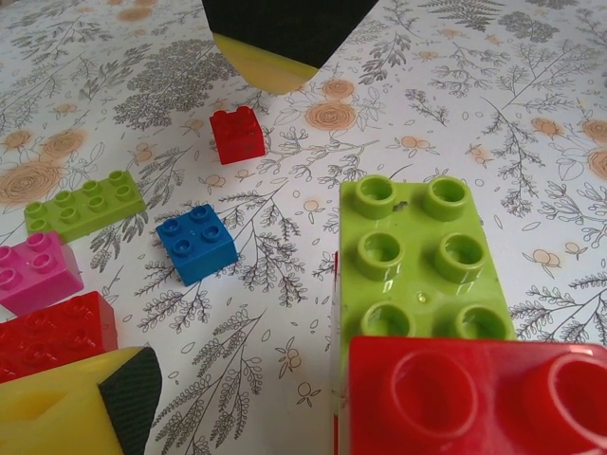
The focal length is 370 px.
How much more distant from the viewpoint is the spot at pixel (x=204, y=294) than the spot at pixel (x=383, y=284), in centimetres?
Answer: 12.0
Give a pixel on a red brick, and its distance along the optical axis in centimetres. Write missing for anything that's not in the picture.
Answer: (x=474, y=399), 4.3 centimetres
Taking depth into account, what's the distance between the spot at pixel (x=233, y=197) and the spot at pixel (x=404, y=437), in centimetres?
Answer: 20.5
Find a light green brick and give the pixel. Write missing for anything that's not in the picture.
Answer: (x=422, y=257)
